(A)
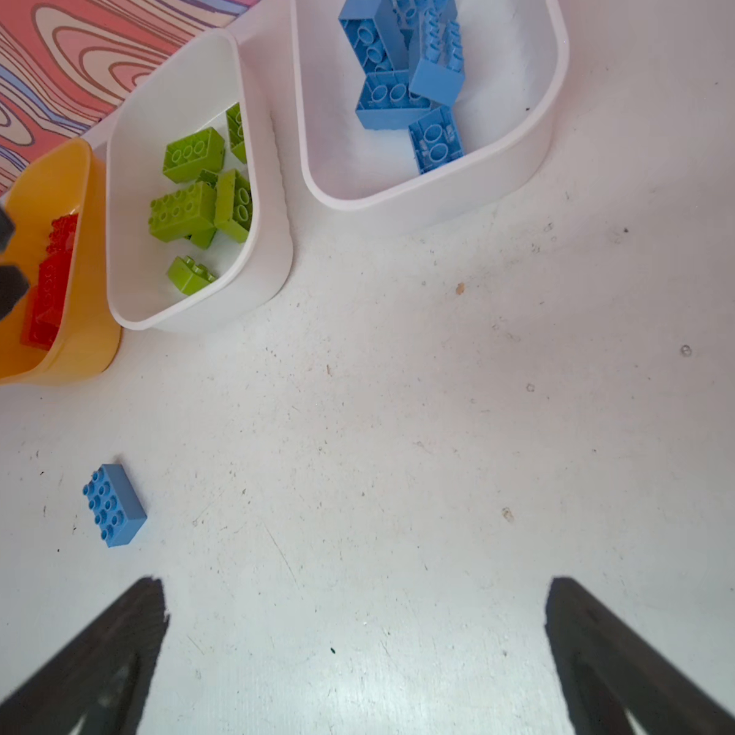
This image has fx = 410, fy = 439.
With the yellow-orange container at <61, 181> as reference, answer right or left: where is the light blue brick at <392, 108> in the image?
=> Right
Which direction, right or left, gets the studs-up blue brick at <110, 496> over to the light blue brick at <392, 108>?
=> Right
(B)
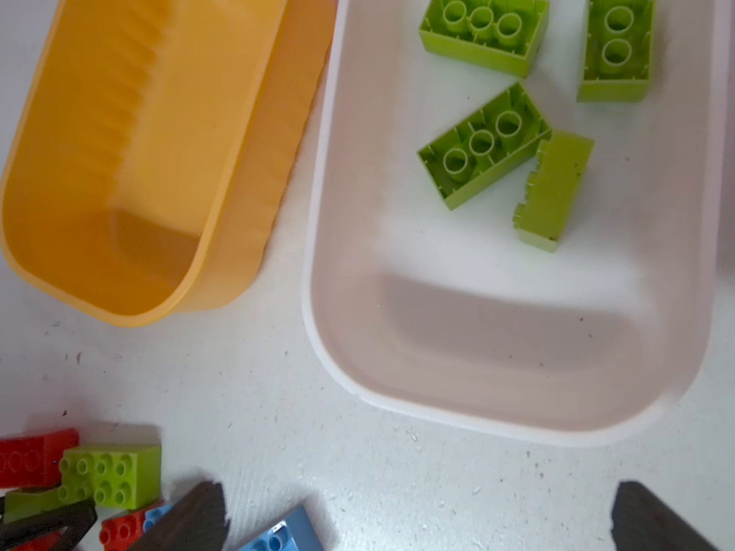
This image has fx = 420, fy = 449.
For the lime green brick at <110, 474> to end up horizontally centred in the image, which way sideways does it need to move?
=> Right
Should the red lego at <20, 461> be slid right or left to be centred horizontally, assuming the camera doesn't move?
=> Right
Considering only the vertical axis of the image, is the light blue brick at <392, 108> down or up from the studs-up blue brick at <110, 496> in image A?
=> Up
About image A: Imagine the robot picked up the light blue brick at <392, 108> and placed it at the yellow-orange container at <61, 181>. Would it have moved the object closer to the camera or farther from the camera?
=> Farther
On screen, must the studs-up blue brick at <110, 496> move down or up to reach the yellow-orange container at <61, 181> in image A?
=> Up
